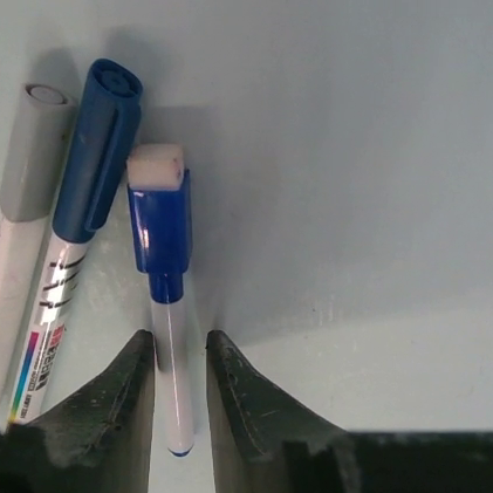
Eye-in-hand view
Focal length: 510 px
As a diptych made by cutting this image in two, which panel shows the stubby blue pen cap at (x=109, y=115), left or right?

left

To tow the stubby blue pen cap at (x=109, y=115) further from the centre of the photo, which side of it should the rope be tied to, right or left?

left

